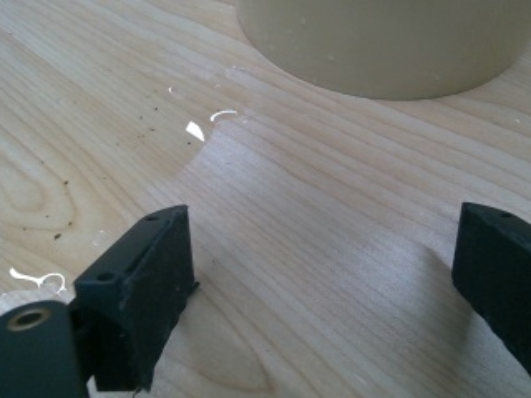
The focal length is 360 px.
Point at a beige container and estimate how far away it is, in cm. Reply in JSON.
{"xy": [375, 48], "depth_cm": 11.9}
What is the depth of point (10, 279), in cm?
10.2
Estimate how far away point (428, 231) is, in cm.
11.1
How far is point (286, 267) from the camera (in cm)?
10.5
